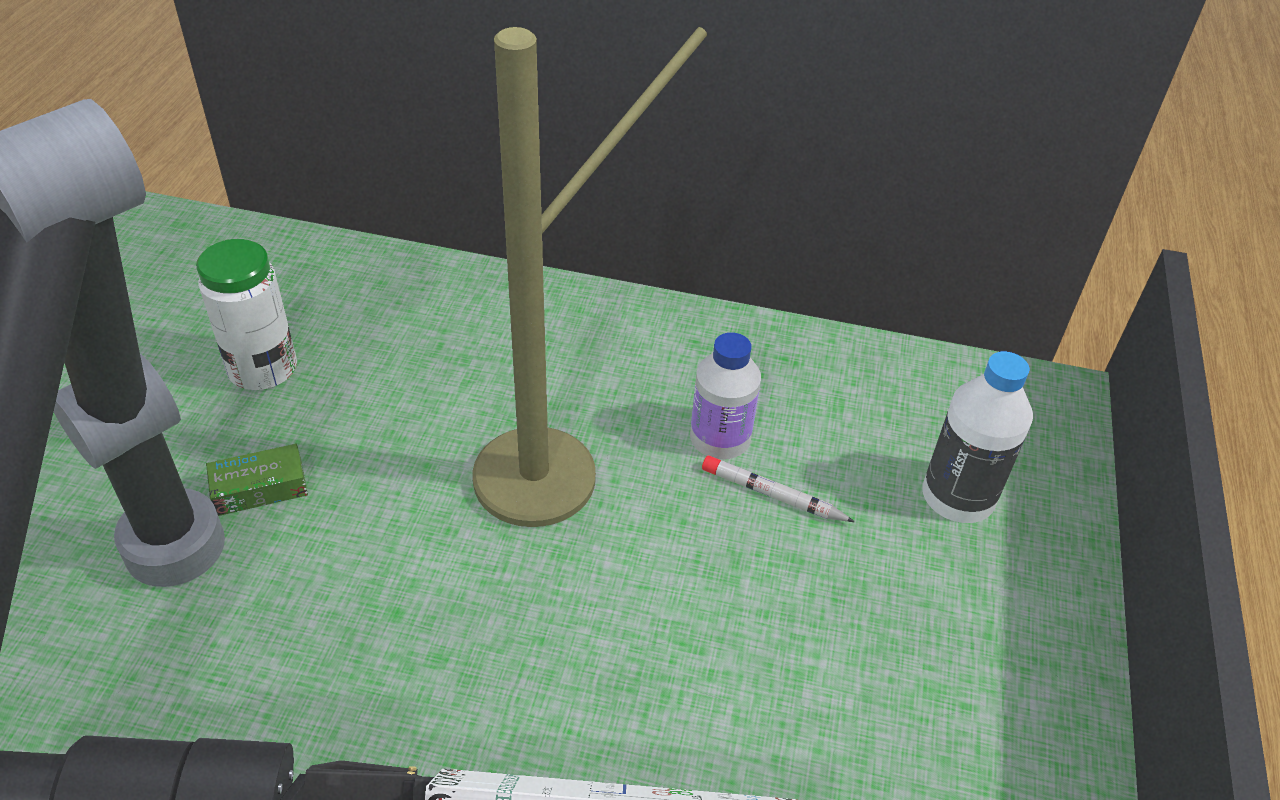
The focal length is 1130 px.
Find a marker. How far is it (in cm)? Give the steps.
Pixel: (773, 489)
Endpoints: (703, 461), (854, 521)
Size in pixels = sqrt((854 - 703)**2 + (521 - 461)**2) = 162 px
True size ~ 13.3 cm
Depth = focal length * true size / size in pixels = 1130 * 13.3 / 162 = 92.8 cm
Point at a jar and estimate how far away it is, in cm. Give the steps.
Pixel: (246, 313)
Endpoints: (227, 240), (264, 388)
Size in pixels = sqrt((264 - 227)**2 + (388 - 240)**2) = 153 px
True size ~ 13.3 cm
Depth = focal length * true size / size in pixels = 1130 * 13.3 / 153 = 98.2 cm
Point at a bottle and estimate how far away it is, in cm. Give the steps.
Pixel: (979, 441)
Endpoints: (945, 421), (1018, 452)
Size in pixels = sqrt((1018 - 945)**2 + (452 - 421)**2) = 79 px
True size ~ 5.9 cm
Depth = focal length * true size / size in pixels = 1130 * 5.9 / 79 = 84.4 cm
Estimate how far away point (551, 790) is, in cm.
60.2
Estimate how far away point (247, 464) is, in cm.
91.0
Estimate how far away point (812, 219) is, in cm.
133.7
